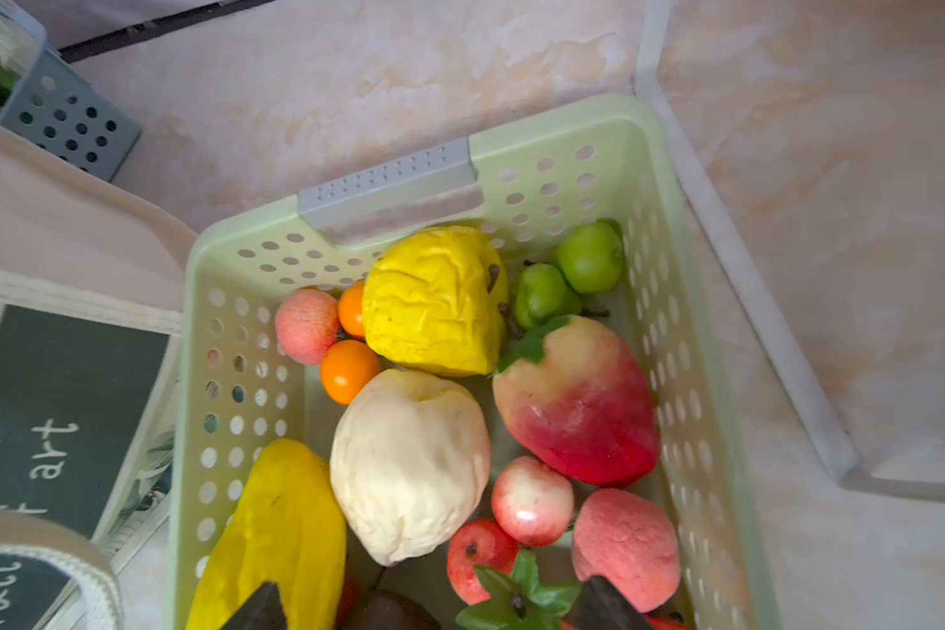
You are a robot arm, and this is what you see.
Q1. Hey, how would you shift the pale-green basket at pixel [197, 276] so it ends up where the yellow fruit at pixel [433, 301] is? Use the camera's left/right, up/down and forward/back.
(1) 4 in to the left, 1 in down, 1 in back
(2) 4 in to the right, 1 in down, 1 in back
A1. (2)

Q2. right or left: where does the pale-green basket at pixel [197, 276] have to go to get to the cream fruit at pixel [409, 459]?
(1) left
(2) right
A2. (2)

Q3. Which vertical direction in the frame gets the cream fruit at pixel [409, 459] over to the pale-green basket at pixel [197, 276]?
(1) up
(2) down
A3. (1)

